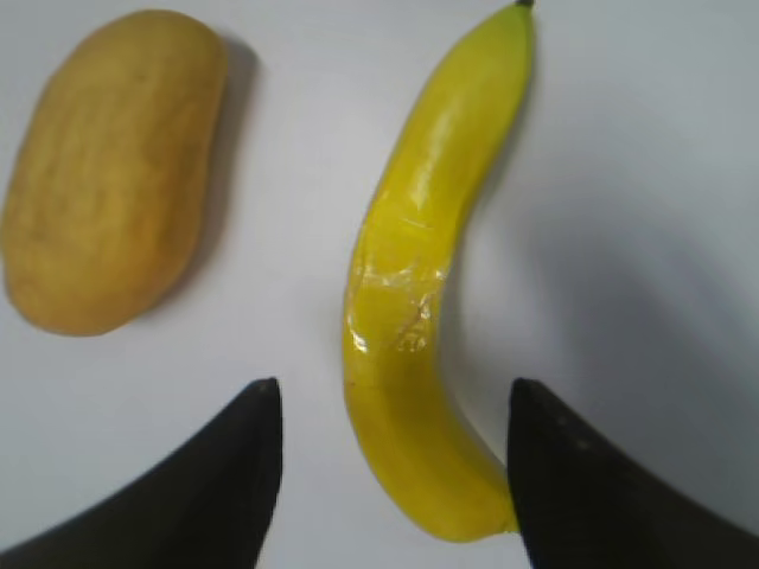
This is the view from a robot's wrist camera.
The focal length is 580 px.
Ignoring left-right and up-down, how far ahead of the fingers along the gripper's axis is the banana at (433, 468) in metres? Roughly is fine. Answer: Roughly 0.05 m.
Tell me the horizontal and vertical moves to align the end effector with the banana. Measure in metres. Roughly is fine. Answer: Translate 0.01 m right and 0.05 m down.
